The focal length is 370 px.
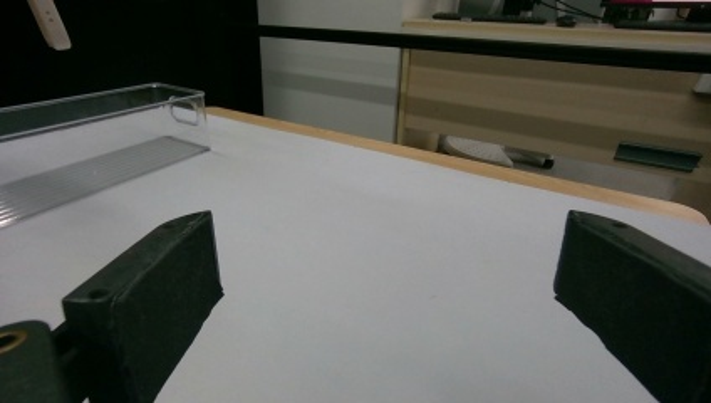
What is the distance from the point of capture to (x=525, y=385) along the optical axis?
7.44 inches

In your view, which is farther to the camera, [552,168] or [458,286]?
[552,168]

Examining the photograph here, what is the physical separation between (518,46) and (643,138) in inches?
23.28

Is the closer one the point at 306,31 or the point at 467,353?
the point at 467,353

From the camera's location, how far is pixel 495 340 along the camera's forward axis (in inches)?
8.45

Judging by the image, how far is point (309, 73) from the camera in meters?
1.699

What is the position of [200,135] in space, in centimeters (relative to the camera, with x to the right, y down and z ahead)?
(-19.6, -8.4, 46.2)

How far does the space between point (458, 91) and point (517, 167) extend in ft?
2.613

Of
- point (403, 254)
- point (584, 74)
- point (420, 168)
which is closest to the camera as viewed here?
point (403, 254)

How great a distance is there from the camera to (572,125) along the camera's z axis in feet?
4.217

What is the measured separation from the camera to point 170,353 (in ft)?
0.239

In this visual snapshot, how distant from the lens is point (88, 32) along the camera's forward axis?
104.5 centimetres

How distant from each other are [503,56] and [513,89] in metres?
0.366

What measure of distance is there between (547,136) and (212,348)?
1.427 meters

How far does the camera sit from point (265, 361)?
7.82 inches

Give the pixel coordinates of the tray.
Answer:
[101, 108]

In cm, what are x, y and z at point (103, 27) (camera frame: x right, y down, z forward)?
(-74.6, -51.4, 107.3)

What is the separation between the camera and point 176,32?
1.262m
